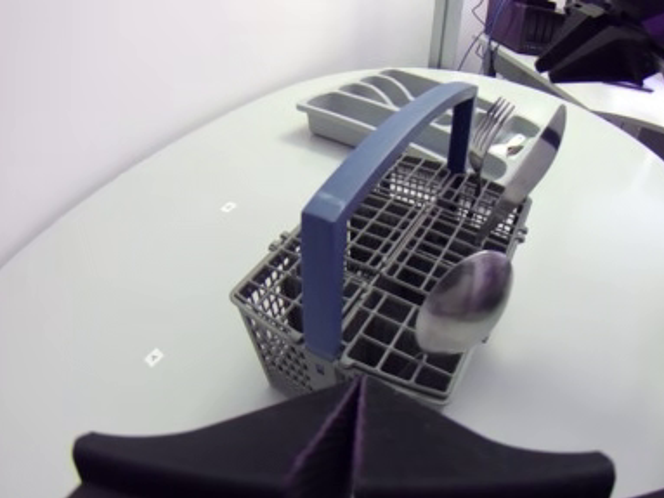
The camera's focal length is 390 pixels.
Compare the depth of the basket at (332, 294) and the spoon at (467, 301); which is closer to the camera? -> The spoon is nearer.
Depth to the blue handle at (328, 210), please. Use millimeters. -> 152 mm, roughly.
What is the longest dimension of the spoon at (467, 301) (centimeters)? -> I'd guess 4.9 cm.
